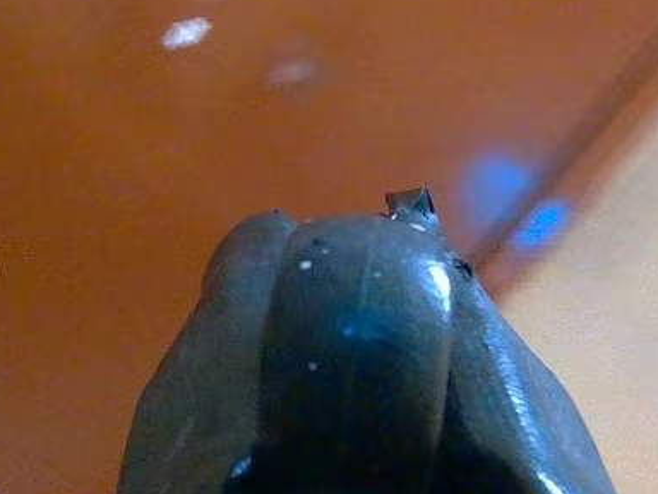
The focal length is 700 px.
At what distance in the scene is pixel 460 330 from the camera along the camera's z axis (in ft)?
0.219

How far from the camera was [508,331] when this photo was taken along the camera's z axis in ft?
0.234

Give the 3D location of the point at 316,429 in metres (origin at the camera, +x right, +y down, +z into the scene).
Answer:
(-0.001, 0.015, 0.059)

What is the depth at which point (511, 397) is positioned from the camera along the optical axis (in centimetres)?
6.4

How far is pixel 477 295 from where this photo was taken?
0.239 ft

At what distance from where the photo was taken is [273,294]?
0.216ft

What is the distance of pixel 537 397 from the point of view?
6.6cm

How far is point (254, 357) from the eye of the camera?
63 mm

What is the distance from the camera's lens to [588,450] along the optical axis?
0.067 metres

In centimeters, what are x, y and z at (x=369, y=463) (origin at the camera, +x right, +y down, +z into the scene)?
(0.3, 1.8, 5.9)

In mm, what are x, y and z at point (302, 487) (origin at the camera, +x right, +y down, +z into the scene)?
(-2, 20, 61)

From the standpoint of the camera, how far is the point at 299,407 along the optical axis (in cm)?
5.9
